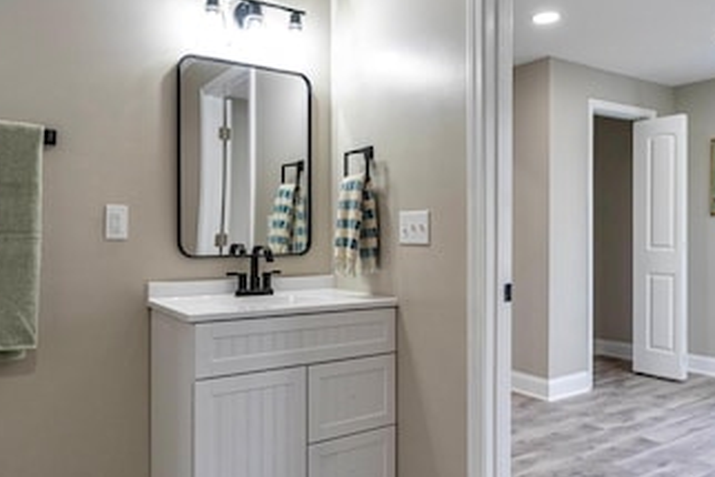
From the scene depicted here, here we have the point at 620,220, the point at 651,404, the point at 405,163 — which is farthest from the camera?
the point at 620,220

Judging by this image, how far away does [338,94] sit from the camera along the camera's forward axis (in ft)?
8.48

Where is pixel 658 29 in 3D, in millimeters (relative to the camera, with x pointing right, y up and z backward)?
(1881, 1302, -3625)

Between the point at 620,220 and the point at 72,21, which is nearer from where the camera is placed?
the point at 72,21

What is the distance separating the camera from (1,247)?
186 cm

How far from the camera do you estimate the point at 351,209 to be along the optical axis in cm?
232

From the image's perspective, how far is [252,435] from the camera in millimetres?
1864

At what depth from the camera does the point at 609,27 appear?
3.58m

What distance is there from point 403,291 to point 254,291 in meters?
0.61

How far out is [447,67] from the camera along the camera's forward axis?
2018 mm

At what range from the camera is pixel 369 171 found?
2378mm

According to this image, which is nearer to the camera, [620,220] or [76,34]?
[76,34]

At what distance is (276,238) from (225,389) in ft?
2.65

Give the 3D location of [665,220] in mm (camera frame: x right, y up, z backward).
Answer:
(2405, 134, -4493)

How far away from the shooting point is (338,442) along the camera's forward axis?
207 cm

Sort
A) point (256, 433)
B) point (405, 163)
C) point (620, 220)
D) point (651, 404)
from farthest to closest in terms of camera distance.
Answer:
point (620, 220) > point (651, 404) > point (405, 163) > point (256, 433)

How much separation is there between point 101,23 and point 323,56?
3.03ft

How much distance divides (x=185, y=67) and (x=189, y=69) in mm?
18

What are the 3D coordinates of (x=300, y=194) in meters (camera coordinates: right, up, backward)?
(-0.25, 0.19, -2.53)

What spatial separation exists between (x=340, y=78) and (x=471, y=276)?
3.84 feet

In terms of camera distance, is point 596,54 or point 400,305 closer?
point 400,305

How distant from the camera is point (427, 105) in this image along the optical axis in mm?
2106

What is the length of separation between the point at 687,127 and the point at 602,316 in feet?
6.38
